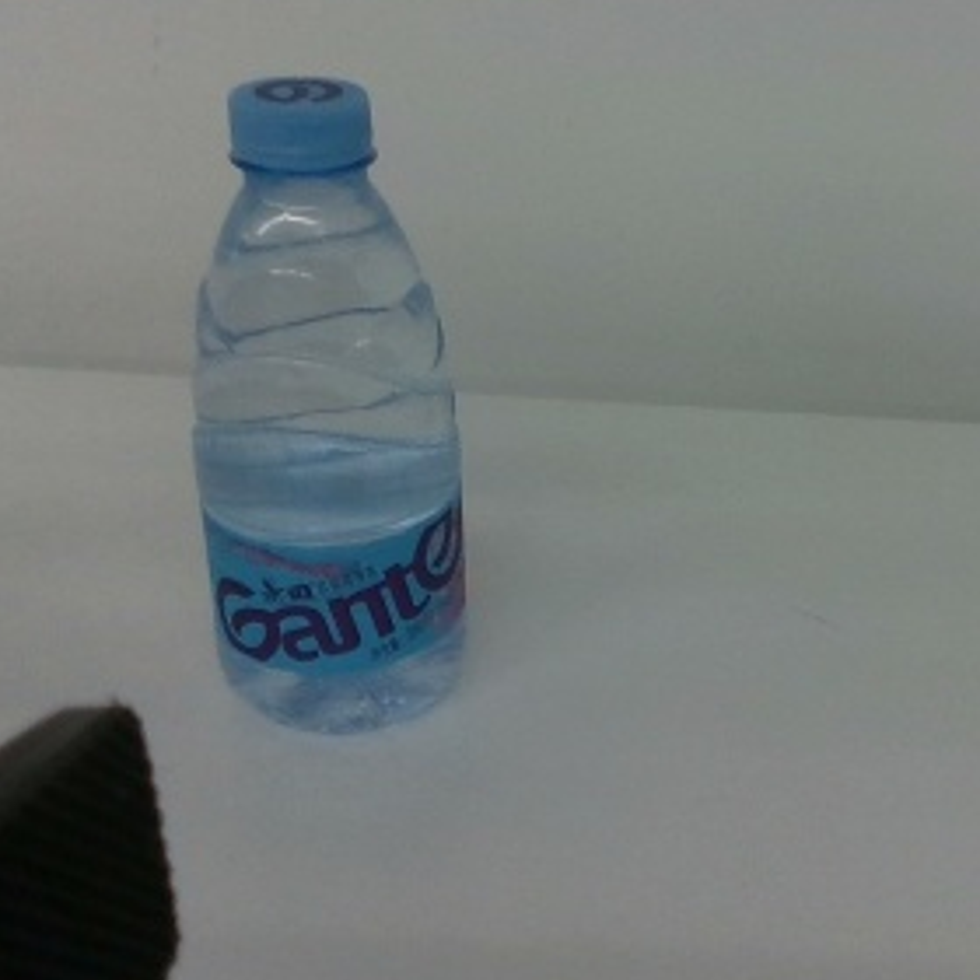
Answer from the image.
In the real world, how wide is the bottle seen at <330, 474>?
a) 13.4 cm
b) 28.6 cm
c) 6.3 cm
c
